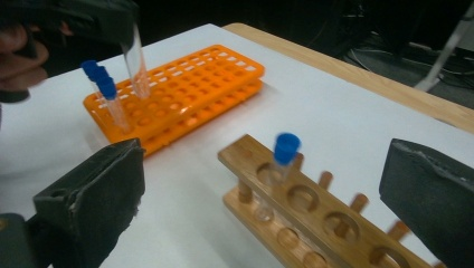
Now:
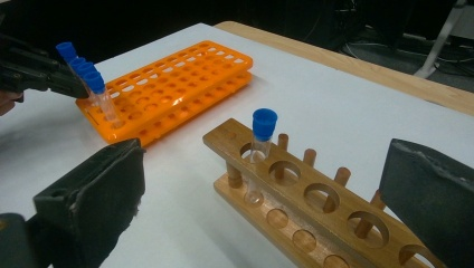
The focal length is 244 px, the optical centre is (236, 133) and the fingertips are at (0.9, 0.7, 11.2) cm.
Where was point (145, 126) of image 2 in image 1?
[154, 133]
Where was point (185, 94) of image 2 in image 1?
[195, 101]
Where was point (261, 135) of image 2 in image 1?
[282, 160]
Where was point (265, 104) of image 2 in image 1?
[275, 114]
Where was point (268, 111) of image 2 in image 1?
[291, 136]
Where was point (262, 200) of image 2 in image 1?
[272, 218]
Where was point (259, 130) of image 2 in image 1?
[282, 156]
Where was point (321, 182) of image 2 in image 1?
[340, 211]
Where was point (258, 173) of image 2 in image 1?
[275, 197]
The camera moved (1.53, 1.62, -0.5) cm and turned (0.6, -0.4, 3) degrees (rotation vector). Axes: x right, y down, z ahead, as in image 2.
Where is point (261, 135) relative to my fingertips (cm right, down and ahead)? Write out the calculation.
Same point in image 1: (282, 160)
Lens distortion: small
Without the rotation = (282, 160) rotated by (-0.6, 0.4, -3) degrees = (285, 160)
Shift in y = 160 - 135 = 25 px
Pixels from centre = 160 - 133 = 27 px
Depth = (focal length · move down - pixels from centre · move ahead) / shift = (244 · 1.62 - 27 · (-0.5)) / 25 = (395.28 - (-13.5)) / 25 = 408.78 / 25 = 16.4 cm
Right of the camera = (x - centre x) · depth / focal length = (261 - 236) · 16.4 / 244 = 1.7 cm
Down from the camera = (y - centre y) · depth / focal length = (135 - 133) · 16.4 / 244 = 0.1 cm
From the fingertips = (right, down, depth) - fingertips = (1.7, 0.1, 16.4) - (0.9, 0.7, 11.2) = (0.8, -0.6, 5.2) cm
Between the fingers? no
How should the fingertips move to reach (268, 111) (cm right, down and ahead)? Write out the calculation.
Same point in image 1: (291, 136)
Lens distortion: small
Without the rotation = (291, 136) rotated by (-0.6, 0.4, -3) degrees = (293, 136)
Shift in x = 293 - 268 = 25 px
Pixels from centre = 293 - 236 = 57 px
Depth = (focal length · move right - pixels from centre · move ahead) / shift = (244 · 1.53 - 57 · (-0.5)) / 25 = (373.32 - (-28.5)) / 25 = 401.82 / 25 = 16.1 cm
Right of the camera = (x - centre x) · depth / focal length = (268 - 236) · 16.1 / 244 = 2.1 cm
Down from the camera = (y - centre y) · depth / focal length = (111 - 133) · 16.1 / 244 = -1.5 cm
From the fingertips = (right, down, depth) - fingertips = (2.1, -1.5, 16.1) - (0.9, 0.7, 11.2) = (1.2, -2.2, 4.9) cm
Between the fingers? no
